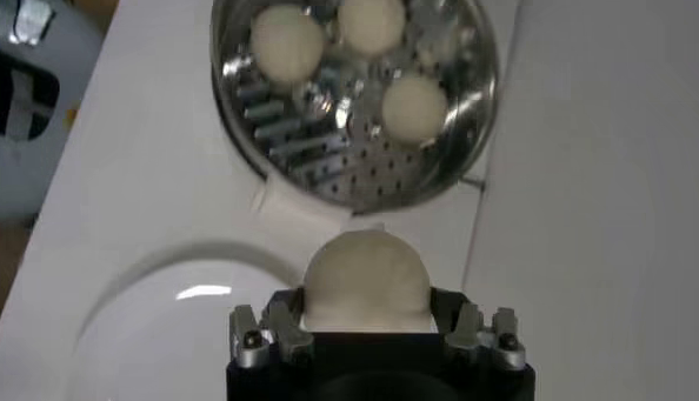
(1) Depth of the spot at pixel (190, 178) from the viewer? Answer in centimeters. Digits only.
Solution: 51.1
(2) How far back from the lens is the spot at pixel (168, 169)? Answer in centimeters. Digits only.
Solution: 50.5
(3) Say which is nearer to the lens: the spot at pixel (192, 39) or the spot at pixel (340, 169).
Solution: spot at pixel (340, 169)
